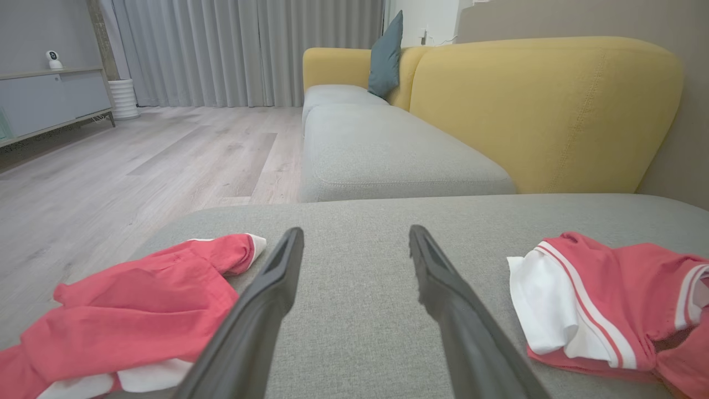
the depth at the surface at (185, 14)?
294.8 cm
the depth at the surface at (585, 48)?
59.3 cm
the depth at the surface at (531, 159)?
71.7 cm
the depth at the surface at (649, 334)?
19.8 cm
